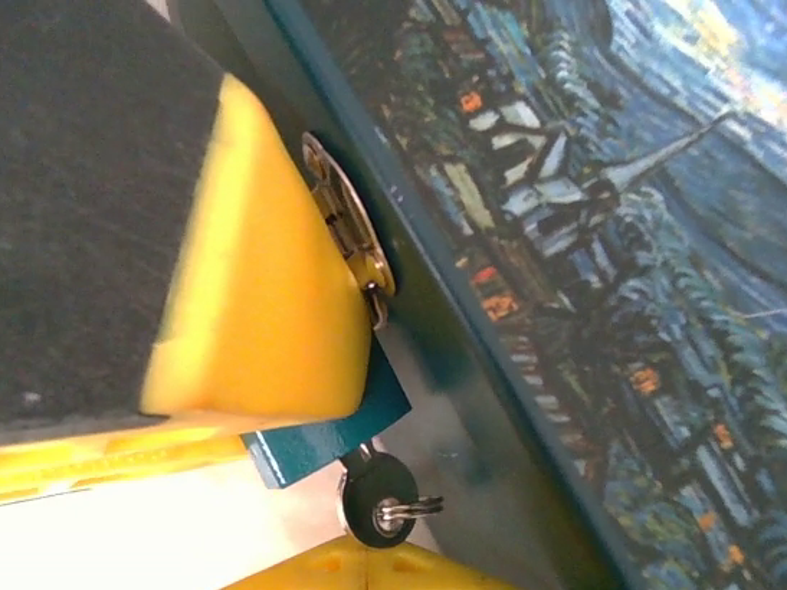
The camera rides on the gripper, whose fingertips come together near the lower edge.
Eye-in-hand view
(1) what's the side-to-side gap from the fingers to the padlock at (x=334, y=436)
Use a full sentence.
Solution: Lining my fingers up with the padlock at (x=334, y=436) takes a sideways move of 0.5 centimeters to the left.
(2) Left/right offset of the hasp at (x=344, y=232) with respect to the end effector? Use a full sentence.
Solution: The horizontal offset in the image from the tool tip to the hasp at (x=344, y=232) is 0.3 centimeters to the left.
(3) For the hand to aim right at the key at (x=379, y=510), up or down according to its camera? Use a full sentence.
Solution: In the gripper's camera frame, the direction toward the key at (x=379, y=510) is up.
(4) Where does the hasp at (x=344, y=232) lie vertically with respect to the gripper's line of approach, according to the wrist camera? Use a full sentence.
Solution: In the gripper's frame, the hasp at (x=344, y=232) sits relative to its pointing line, up or down, at 5.5 centimeters up.
